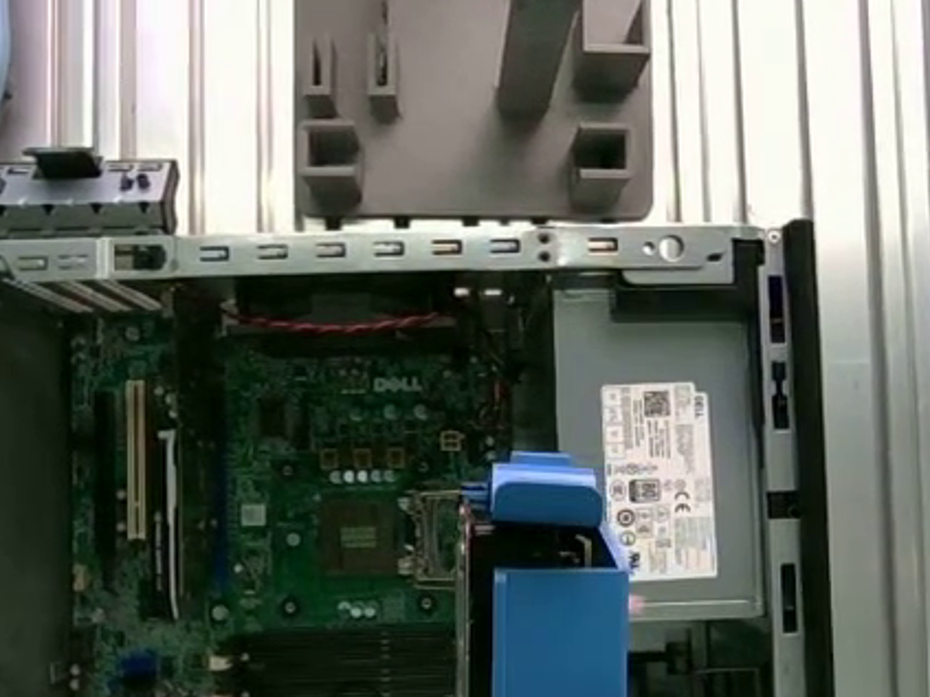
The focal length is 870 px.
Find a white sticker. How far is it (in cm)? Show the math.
Position in the image: (658, 449)
Edges: (654, 383), (664, 579)
Apparent size = √((664 - 654)² + (579 - 383)²) = 196 px
Actual size ≈ 7.7 cm
Distance = focal length · actual size / apparent size = 870 · 7.7 / 196 = 34.2 cm
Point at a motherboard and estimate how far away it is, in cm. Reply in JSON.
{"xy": [271, 471], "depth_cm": 47.8}
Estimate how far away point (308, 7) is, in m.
0.503
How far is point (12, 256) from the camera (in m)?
0.325
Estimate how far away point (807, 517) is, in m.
0.331
